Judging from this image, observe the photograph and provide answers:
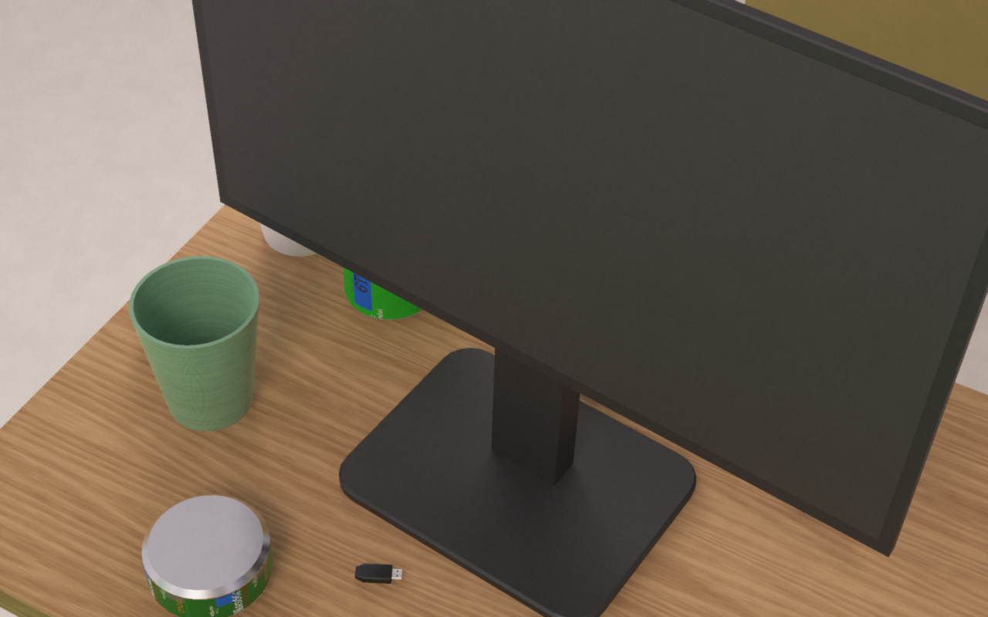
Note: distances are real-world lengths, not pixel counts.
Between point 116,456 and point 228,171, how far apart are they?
8.87 inches

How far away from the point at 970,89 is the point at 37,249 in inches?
58.65

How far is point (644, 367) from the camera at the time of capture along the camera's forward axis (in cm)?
94.5

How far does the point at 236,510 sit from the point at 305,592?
0.073 metres

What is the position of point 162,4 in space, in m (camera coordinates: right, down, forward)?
(-0.641, -0.589, 2.984)

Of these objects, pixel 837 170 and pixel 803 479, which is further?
pixel 803 479

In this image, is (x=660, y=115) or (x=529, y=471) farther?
(x=529, y=471)

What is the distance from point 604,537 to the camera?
3.518 feet

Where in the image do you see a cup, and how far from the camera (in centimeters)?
[199, 317], 115.0 centimeters

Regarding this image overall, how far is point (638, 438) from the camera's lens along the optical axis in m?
1.134

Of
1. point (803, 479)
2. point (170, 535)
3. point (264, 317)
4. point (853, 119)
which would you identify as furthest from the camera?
point (264, 317)

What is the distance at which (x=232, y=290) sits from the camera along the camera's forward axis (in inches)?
44.38

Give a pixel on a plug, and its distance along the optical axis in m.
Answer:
(377, 573), 1.052 m

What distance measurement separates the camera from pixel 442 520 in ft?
3.540

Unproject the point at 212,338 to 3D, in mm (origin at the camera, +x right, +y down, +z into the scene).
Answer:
(-212, 22, 1163)

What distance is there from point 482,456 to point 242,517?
0.181 meters

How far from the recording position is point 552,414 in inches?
41.37

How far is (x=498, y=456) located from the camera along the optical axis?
1120 mm

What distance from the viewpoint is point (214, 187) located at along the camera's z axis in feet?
8.606
